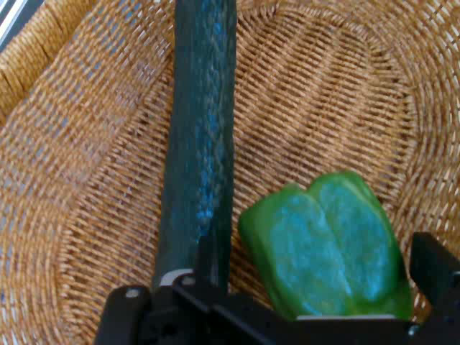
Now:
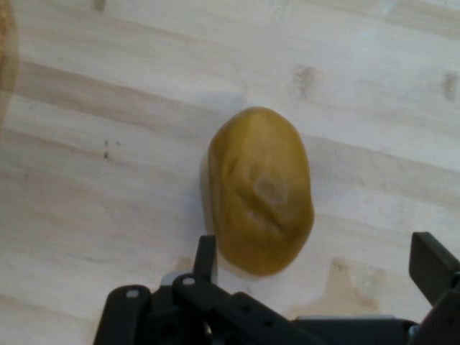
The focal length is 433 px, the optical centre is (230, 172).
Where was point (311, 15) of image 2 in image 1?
out of view
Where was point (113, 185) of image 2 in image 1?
out of view
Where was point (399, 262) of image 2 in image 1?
out of view
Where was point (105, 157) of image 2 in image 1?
out of view
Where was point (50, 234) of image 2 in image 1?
out of view
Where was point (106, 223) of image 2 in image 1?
out of view
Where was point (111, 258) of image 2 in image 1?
out of view
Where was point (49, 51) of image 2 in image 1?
out of view
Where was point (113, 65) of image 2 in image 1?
out of view
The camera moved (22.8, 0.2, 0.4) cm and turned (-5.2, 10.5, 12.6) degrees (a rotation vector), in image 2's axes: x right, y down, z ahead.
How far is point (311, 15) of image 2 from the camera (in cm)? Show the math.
In image 1: out of view, so can't triangulate
Estimated depth ≈ 31.3 cm
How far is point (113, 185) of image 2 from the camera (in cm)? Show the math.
In image 1: out of view, so can't triangulate
Estimated depth ≈ 27.4 cm
